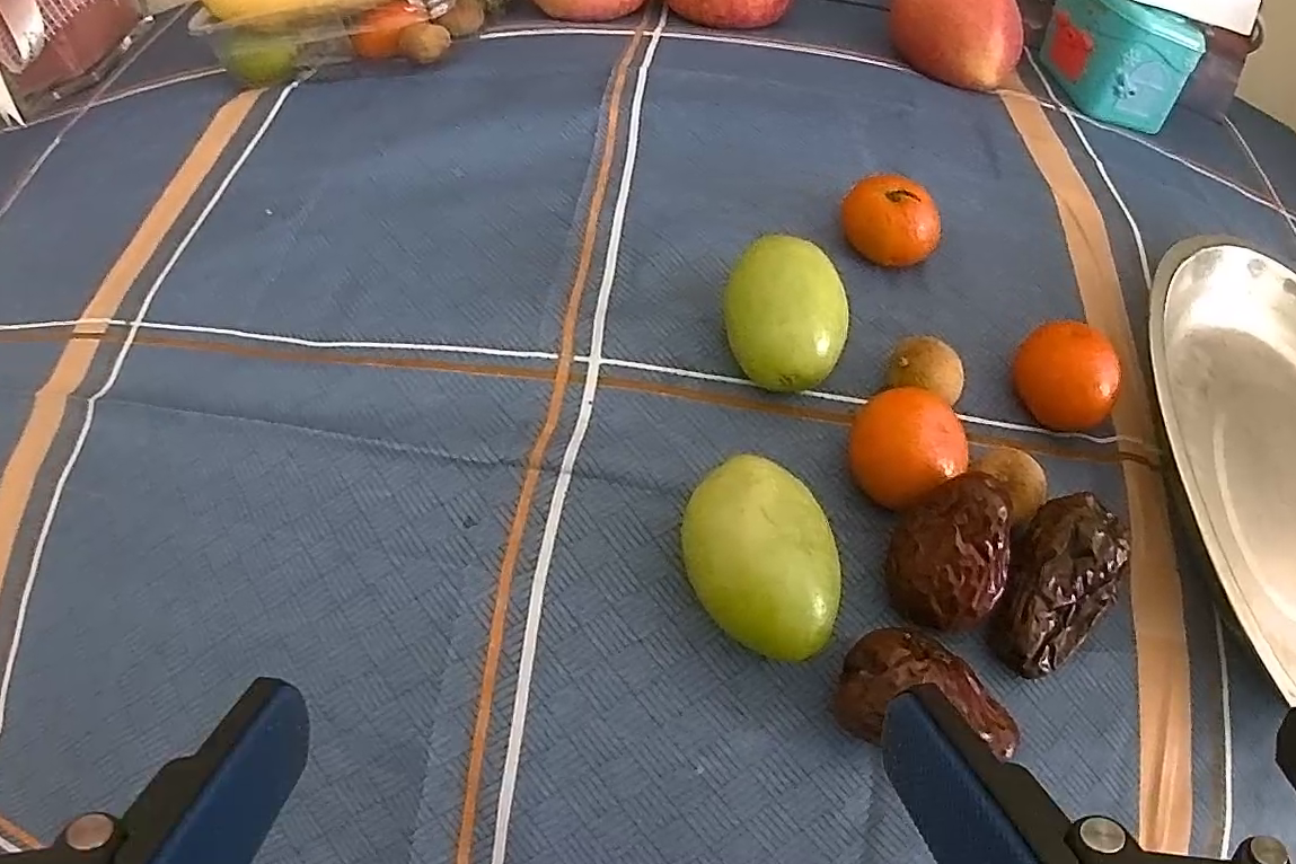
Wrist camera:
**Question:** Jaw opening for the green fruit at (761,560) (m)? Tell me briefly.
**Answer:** Somewhere near 0.038 metres.

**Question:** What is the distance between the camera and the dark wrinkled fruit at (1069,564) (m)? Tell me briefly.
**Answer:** About 0.157 metres from the camera.

